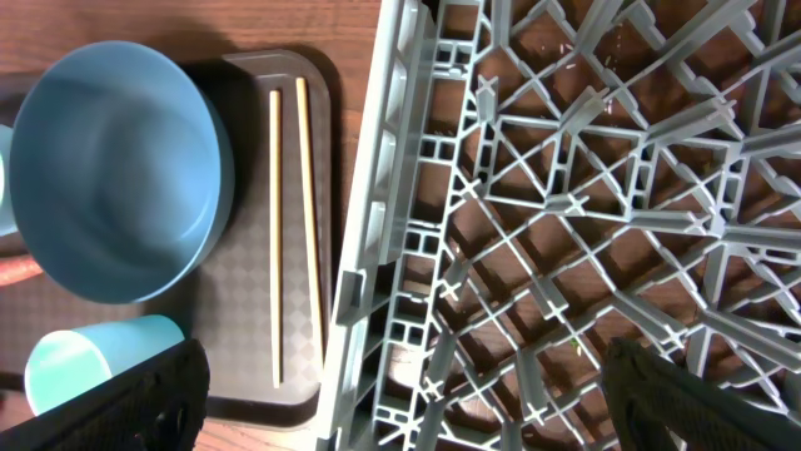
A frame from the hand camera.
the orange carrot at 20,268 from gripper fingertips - 44 cm
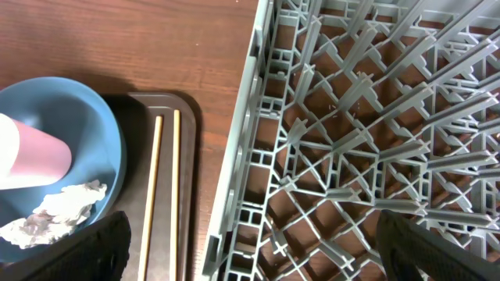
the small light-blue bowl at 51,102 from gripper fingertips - 34 cm
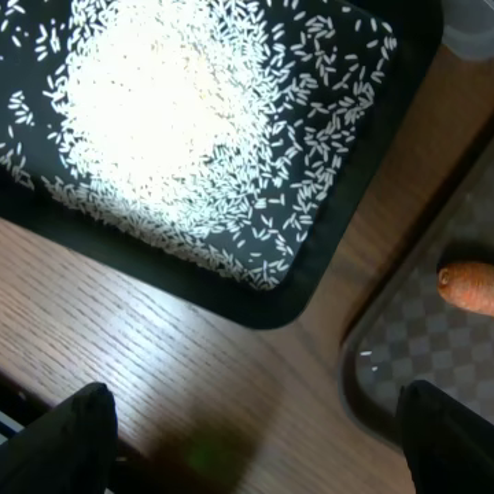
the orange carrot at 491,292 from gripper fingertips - 19 cm
